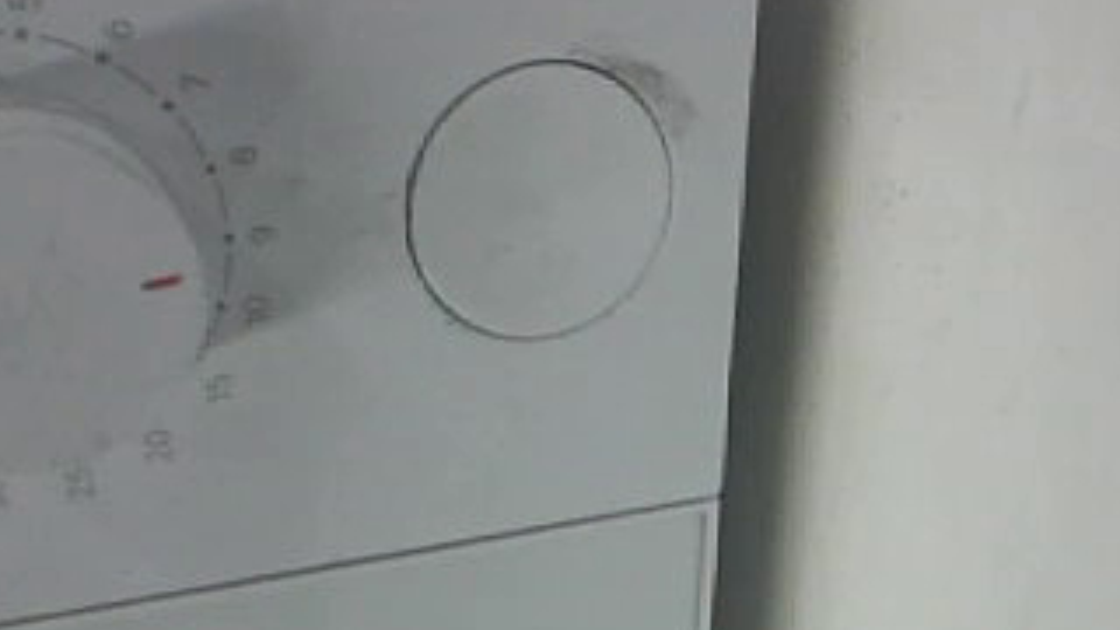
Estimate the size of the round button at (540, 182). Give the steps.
Real size: about 3.5 cm
Edge pixels: (540, 64), (540, 337)
Size in the image = 337 - 64 = 273 px
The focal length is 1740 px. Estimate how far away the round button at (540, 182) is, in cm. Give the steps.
Distance from the camera = focal length * real size / size in the image = 1740 * 3.5 / 273 = 22.3 cm
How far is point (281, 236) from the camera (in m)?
0.21
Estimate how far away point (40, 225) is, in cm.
18.1
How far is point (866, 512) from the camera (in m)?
0.25
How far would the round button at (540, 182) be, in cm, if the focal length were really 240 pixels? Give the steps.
Distance from the camera = focal length * real size / size in the image = 240 * 3.5 / 273 = 3.1 cm
